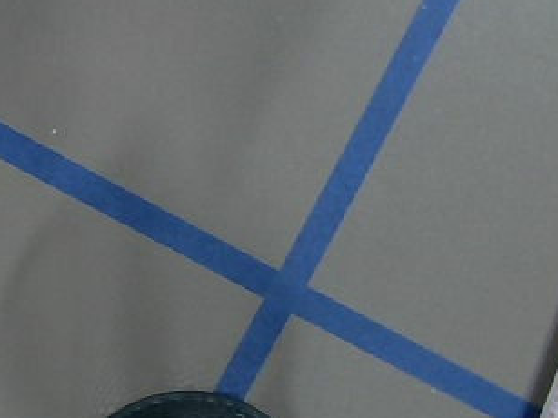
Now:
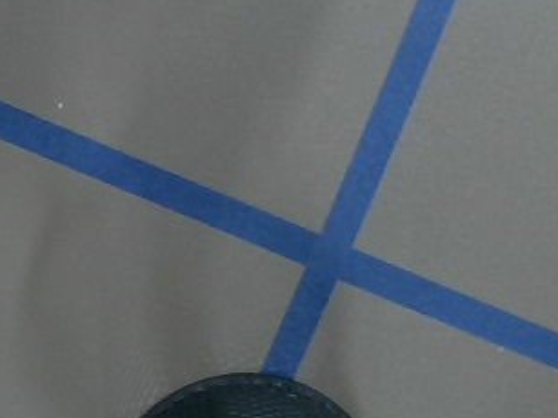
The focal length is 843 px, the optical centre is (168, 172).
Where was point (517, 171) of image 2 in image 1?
[462, 231]
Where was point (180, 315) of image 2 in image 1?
[146, 333]
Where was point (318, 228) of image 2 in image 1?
[279, 265]
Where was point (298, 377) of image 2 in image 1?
[248, 399]
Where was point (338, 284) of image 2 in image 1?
[292, 318]
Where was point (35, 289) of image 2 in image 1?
[15, 297]
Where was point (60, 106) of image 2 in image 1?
[55, 132]
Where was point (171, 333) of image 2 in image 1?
[136, 349]
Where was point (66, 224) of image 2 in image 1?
[49, 240]
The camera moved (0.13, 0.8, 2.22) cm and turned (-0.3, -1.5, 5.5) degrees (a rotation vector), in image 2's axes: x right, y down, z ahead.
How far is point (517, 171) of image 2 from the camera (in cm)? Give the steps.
Match in image 1: (462, 231)
Lens distortion: small
Without the rotation = (462, 231) rotated by (0.3, 1.5, -5.5) degrees = (491, 197)
Disparity in x = 491 - 517 = -26 px
Pixels from centre = 491 - 168 = 323 px
Depth = (focal length * move right - pixels from centre * move ahead) / disparity = (843 * 0.13 - 323 * 2.22) / (-26) = (109.59 - 717.06) / (-26) = -607.47 / (-26) = 23.4 cm
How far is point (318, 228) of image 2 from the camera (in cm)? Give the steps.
Match in image 1: (279, 265)
Lens distortion: small
Without the rotation = (279, 265) rotated by (0.3, 1.5, -5.5) degrees = (310, 249)
Disparity in y = 249 - 228 = 21 px
Pixels from centre = 249 - 172 = 77 px
Depth = (focal length * move down - pixels from centre * move ahead) / disparity = (843 * 0.8 - 77 * 2.22) / 21 = (674.4 - 170.94) / 21 = 503.46 / 21 = 24.0 cm
